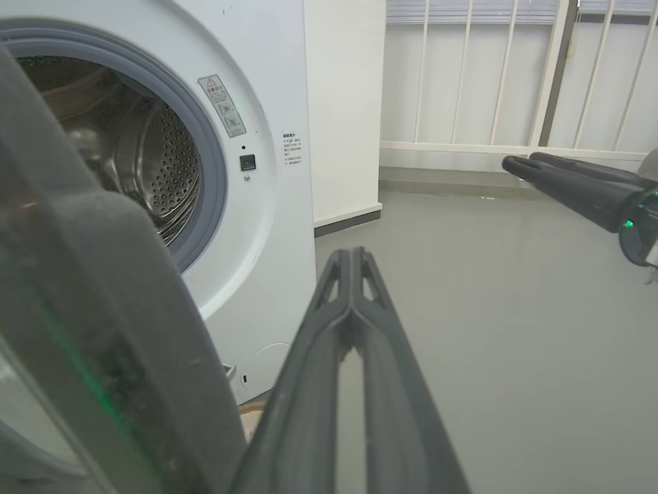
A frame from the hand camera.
closer one? pixel [406, 164] / pixel [539, 21]
Answer:
Comparing pixel [406, 164] with pixel [539, 21], the nearer to the camera is pixel [539, 21].
What's the camera's distance to pixel [635, 406] (m)? A rough figure will do.
Answer:
In this image, the depth of pixel [635, 406] is roughly 0.6m.
Any idea how far pixel [406, 164] is from pixel [528, 81] (m)? A rough figure will do.
Answer:
Measured point to point, pixel [406, 164] and pixel [528, 81] are 0.8m apart.
Say how far pixel [539, 21] is from pixel [450, 152]. [m] A rough figure will do.
Answer:
The Euclidean distance from pixel [539, 21] to pixel [450, 152] measures 0.7m.
Is it pixel [262, 130] or pixel [450, 152] that's farther from the camera?
Answer:
Comparing how far pixel [262, 130] and pixel [450, 152] are from the camera, the farther is pixel [450, 152].
